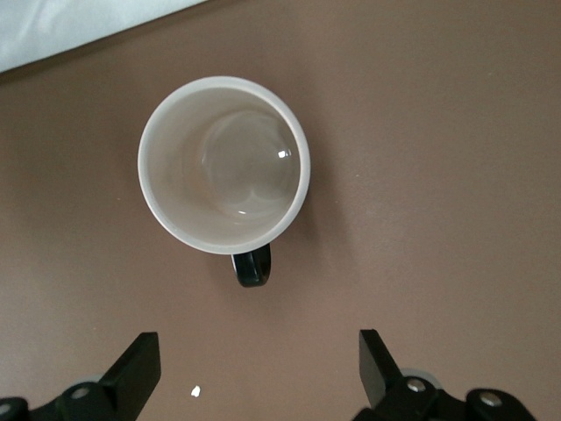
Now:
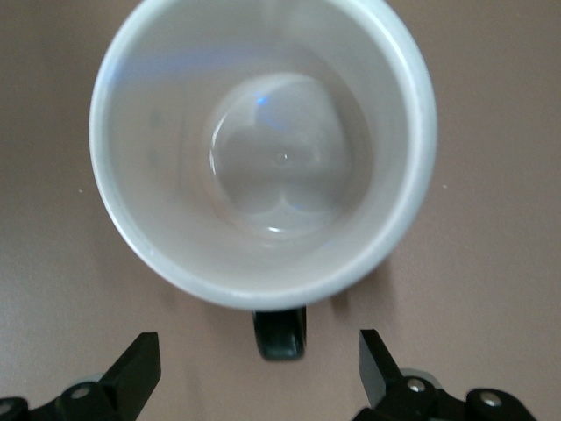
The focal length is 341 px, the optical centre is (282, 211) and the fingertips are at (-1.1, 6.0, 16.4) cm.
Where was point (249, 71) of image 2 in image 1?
[220, 114]
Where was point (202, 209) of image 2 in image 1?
[201, 204]
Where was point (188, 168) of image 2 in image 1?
[190, 180]
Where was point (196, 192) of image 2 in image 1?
[196, 194]
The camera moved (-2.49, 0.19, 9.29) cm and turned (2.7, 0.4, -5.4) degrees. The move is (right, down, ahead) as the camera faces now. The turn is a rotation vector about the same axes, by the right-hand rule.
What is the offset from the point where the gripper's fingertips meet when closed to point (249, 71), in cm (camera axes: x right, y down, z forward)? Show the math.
Same point in image 1: (220, 114)
Lens distortion: small
Without the rotation = (220, 114) rotated by (-2.7, -0.4, 5.4) degrees = (227, 126)
Disparity in y = 126 - 71 = 55 px
Pixels from centre = 126 - 211 = -85 px
Depth = (focal length * move down - pixels from centre * move ahead) / disparity = (341 * 0.19 - (-85) * 9.29) / 55 = (64.79 - (-789.65)) / 55 = 854.44 / 55 = 15.5 cm
Right of the camera = (x - centre x) * depth / focal length = (249 - 282) * 15.5 / 341 = -1.5 cm
Down from the camera = (y - centre y) * depth / focal length = (71 - 211) * 15.5 / 341 = -6.4 cm
Offset = (right, down, depth) - fingertips = (-1.5, -6.4, 15.5) - (-1.1, 6.0, 16.4) = (-0.4, -12.4, -0.9) cm
Is that point where the fingertips would close? no
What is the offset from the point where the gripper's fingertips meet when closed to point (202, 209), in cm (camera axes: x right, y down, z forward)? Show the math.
Same point in image 1: (201, 204)
Lens distortion: small
Without the rotation = (201, 204) rotated by (-2.7, -0.4, 5.4) degrees = (199, 212)
Disparity in x = 199 - 202 = -3 px, too small to triangulate
Depth: about 16.0 cm
Right of the camera = (x - centre x) * depth / focal length = (202 - 282) * 16.0 / 341 = -3.8 cm
Down from the camera = (y - centre y) * depth / focal length = (209 - 211) * 16.0 / 341 = -0.1 cm
Offset = (right, down, depth) - fingertips = (-3.8, -0.1, 16.0) - (-1.1, 6.0, 16.4) = (-2.7, -6.1, -0.4) cm
Is that point where the fingertips would close? no
